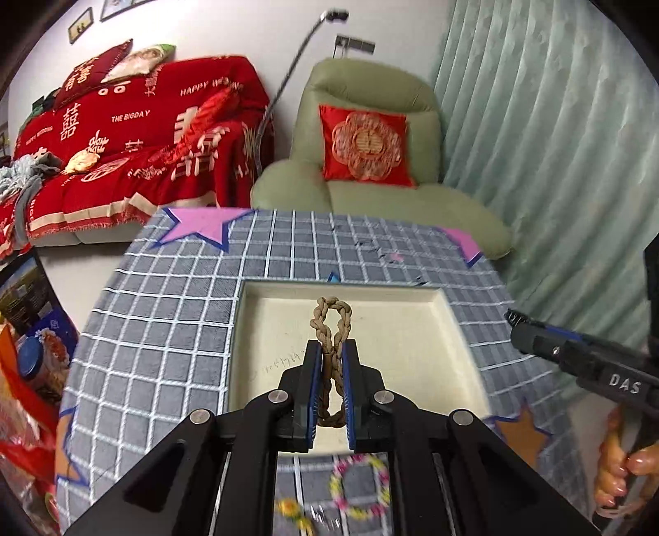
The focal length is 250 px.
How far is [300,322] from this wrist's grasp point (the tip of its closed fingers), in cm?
19.5

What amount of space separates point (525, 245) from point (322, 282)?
89.1 centimetres

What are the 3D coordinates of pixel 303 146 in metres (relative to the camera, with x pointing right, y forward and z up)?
(-0.132, 1.043, 0.619)

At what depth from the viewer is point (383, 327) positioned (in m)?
0.339

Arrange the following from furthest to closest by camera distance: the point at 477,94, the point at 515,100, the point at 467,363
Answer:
the point at 477,94 → the point at 515,100 → the point at 467,363

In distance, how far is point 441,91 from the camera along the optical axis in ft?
3.786

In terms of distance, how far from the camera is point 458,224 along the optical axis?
2.791ft

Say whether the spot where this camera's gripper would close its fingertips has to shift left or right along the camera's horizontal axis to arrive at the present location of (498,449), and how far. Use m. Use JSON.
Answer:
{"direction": "right", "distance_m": 0.044}

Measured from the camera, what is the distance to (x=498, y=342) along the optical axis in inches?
14.09

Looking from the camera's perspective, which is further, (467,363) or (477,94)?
(477,94)

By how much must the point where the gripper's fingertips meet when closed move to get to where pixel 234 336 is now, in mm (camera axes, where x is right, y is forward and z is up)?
(-105, 124, -23)

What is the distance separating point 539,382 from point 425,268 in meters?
0.309

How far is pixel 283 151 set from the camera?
56.31 inches

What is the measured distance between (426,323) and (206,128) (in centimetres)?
98.0

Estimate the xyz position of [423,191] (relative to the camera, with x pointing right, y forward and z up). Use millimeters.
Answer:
(401, 1025, 401)

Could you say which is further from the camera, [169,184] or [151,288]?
[169,184]

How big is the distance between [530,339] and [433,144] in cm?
131.8

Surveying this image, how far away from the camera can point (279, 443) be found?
0.061 metres

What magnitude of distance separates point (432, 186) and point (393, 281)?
3.029ft

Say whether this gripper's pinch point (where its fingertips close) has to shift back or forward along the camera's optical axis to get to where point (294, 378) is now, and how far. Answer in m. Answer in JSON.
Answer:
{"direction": "back", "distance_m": 0.042}

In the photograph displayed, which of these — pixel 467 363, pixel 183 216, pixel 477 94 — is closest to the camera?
pixel 467 363

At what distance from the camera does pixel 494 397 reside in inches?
11.04

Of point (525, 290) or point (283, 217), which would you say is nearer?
point (283, 217)

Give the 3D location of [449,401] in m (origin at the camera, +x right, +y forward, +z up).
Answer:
(0.146, 0.270, -0.149)

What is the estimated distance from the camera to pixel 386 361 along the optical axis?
30.0 centimetres

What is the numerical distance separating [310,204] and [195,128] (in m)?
0.636

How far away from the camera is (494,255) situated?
0.814 m
